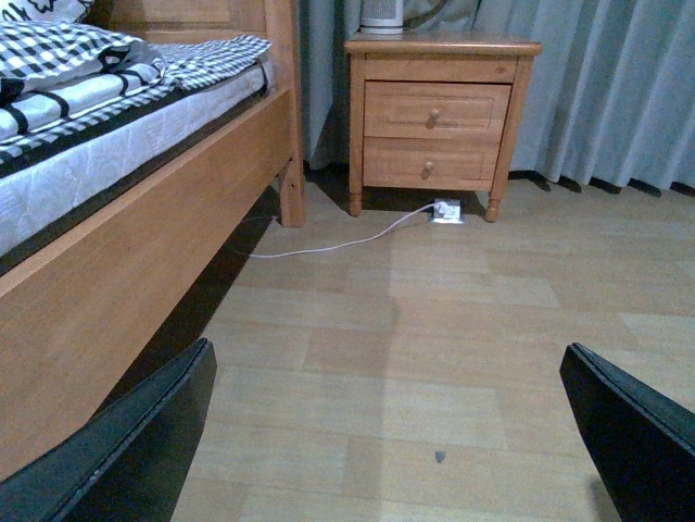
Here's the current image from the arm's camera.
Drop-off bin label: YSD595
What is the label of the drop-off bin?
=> YSD595
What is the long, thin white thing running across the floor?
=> A power cord
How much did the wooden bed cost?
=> Can't tell from the photo
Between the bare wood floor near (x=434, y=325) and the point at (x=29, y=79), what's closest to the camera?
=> The point at (x=29, y=79).
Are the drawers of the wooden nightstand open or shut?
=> Shut
